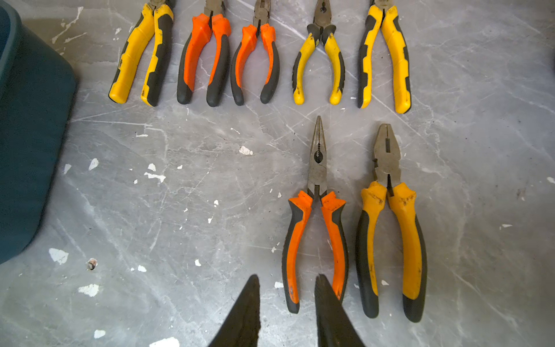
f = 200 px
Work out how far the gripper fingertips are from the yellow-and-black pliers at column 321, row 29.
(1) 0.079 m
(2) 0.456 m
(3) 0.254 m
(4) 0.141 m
(3) 0.254 m
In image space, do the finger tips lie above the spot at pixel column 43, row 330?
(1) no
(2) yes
(2) yes
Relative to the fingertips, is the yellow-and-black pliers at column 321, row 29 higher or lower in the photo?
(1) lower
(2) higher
(2) higher
